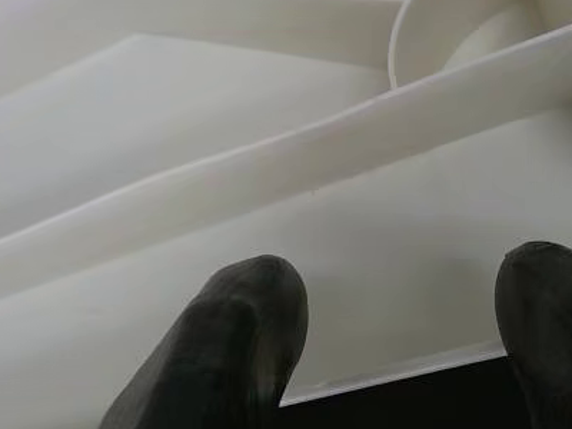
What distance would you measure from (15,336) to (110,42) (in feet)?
0.288

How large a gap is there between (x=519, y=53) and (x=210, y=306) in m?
0.084

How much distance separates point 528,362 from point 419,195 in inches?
2.25

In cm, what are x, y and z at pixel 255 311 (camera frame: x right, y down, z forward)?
(-0.4, 1.3, 7.6)

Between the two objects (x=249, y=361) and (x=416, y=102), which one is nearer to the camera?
(x=249, y=361)

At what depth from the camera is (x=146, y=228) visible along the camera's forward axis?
0.150 meters

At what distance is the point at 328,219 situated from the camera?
13.7 cm

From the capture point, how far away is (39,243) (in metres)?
0.154

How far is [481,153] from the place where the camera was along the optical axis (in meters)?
0.131

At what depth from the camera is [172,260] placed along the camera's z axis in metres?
0.150

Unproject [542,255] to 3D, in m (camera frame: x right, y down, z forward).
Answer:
(0.039, 0.006, 0.084)

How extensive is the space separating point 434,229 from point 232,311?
6.7 cm

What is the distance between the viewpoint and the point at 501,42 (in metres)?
0.143

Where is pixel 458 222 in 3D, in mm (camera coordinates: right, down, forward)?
(39, 2, 128)

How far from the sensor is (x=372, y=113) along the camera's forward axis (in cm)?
12.8

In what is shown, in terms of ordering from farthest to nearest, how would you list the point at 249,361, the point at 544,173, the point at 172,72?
the point at 172,72
the point at 544,173
the point at 249,361

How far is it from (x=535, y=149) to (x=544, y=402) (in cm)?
7.0

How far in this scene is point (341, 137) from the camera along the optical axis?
0.434 ft

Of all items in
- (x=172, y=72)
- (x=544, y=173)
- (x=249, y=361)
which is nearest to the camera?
(x=249, y=361)

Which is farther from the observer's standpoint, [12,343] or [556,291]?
[12,343]

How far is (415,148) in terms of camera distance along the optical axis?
0.134 m

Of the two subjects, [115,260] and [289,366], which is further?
[115,260]
